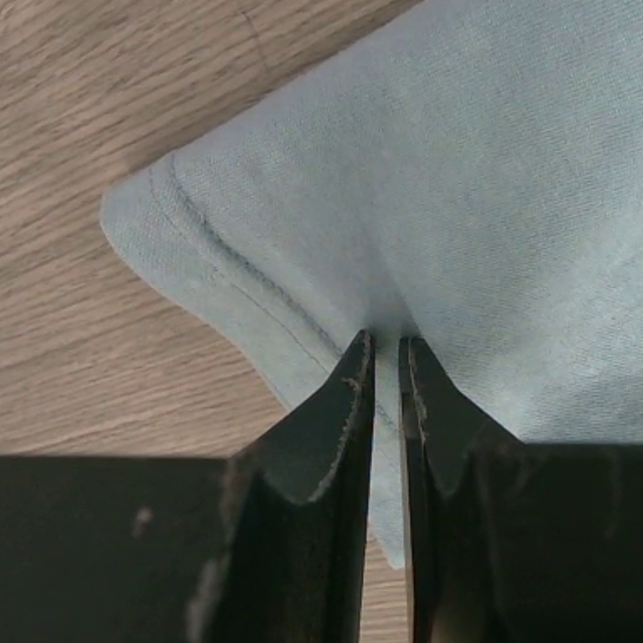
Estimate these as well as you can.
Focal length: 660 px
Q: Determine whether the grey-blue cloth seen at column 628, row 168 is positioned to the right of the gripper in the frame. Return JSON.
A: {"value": true}
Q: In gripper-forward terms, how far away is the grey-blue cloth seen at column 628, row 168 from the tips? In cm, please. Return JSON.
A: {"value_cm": 1}
